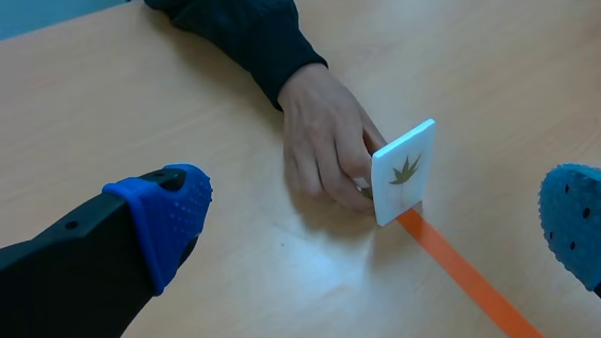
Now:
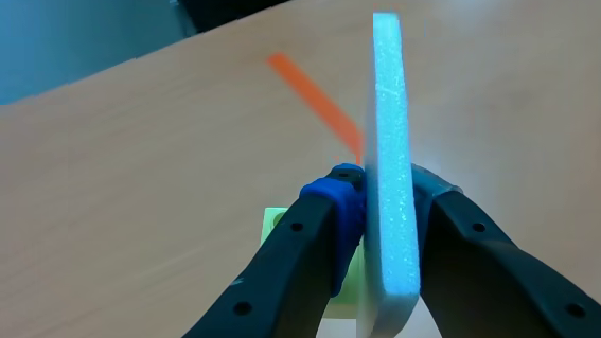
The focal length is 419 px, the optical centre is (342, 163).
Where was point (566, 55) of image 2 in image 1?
[423, 18]
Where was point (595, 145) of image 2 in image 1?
[429, 74]
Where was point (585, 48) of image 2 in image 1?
[437, 13]
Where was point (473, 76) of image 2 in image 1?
[355, 30]
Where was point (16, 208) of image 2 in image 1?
out of view
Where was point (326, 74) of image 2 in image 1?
hidden
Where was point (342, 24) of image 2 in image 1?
out of view
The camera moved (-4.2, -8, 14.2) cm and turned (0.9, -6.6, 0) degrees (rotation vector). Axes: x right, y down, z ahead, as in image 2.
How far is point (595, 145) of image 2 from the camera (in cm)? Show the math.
In image 1: (429, 74)
Lens distortion: small
Without the rotation = (429, 74) rotated by (-0.9, 6.6, 0) degrees = (480, 78)
Parallax in x = 480 − 595 = -115 px
Pixels from centre = 480 − 342 = 138 px
Depth = (focal length × move right − pixels from centre × move ahead) / parallax = (419 × (-4.2) − 138 × 14.2) / (-115) = (-1759.8 − 1959.6) / (-115) = -3719.4 / (-115) = 32.3 cm
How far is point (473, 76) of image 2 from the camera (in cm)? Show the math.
In image 1: (355, 30)
Lens distortion: small
Without the rotation = (355, 30) rotated by (-0.9, 6.6, 0) degrees = (404, 36)
Parallax in x = 404 − 473 = -69 px
Pixels from centre = 404 − 342 = 62 px
Depth = (focal length × move right − pixels from centre × move ahead) / parallax = (419 × (-4.2) − 62 × 14.2) / (-69) = (-1759.8 − 880.4) / (-69) = -2640.2 / (-69) = 38.3 cm
